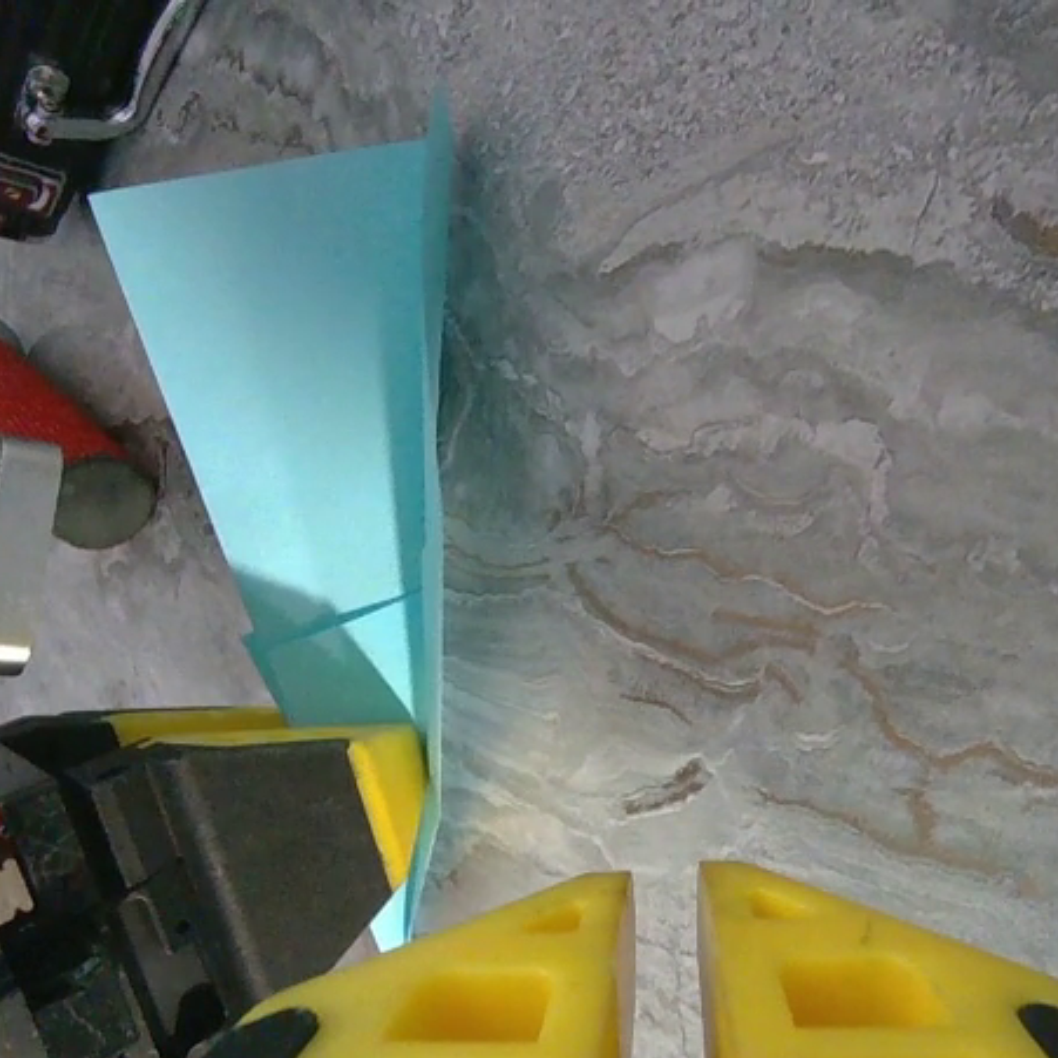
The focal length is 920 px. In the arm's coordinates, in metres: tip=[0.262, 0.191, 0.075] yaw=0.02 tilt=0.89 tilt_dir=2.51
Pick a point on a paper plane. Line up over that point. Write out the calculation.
Paper plane: at (315, 399)
Going straight down, the gripper lands at: (946, 810)
Offset right in the picture ~ -0.125 m
Offset up in the picture ~ 0.078 m
Picture right, in the arm's axes = (cos(yaw), sin(yaw)) = (cos(0.02), sin(0.02)) = (1.000, 0.020)
Picture up, in the arm's axes = (-sin(yaw), cos(yaw)) = (-0.020, 1.000)
Move = offset right * picture right + offset up * picture up = -0.125 * (1.000, 0.020) + 0.078 * (-0.020, 1.000) = (-0.127, 0.075) m
Target = tip + move = (0.262, 0.191) + (-0.127, 0.075) = (0.135, 0.266) m
Distance to move = sqrt((-0.127)**2 + 0.075**2) = 0.147 m
Lined up already (within 0.02 m)? 0.147 >= 0.02, so no
